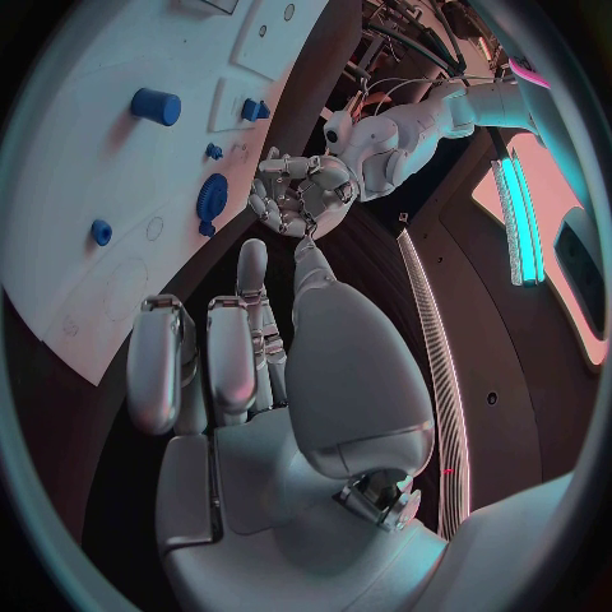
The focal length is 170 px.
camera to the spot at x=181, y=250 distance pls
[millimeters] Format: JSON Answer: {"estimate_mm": 216}
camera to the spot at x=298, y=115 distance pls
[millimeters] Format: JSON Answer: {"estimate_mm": 354}
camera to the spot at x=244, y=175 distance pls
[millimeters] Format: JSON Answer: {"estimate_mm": 295}
